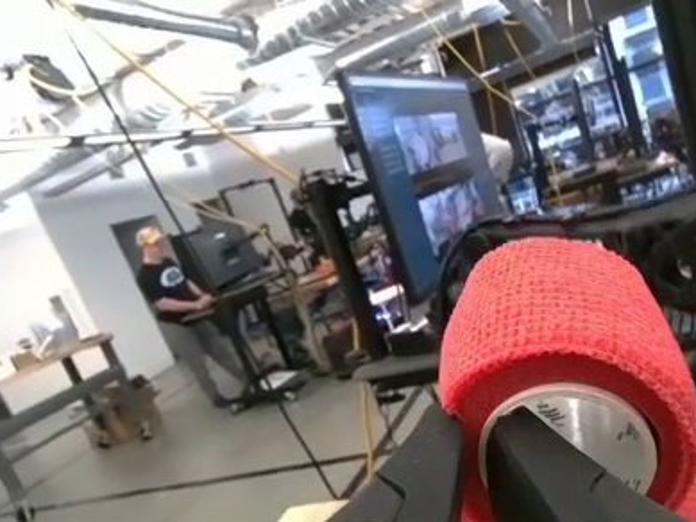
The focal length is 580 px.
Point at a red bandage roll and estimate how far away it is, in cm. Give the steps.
Pixel: (560, 347)
Edges: (442, 405), (685, 365)
Apparent size = sqrt((685 - 442)**2 + (405 - 365)**2) = 246 px
Real size ~ 4.3 cm
Depth = focal length * real size / apparent size = 580 * 4.3 / 246 = 10.1 cm
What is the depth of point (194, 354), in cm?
441.2
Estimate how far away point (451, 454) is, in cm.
7.9
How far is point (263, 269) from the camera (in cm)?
445.4
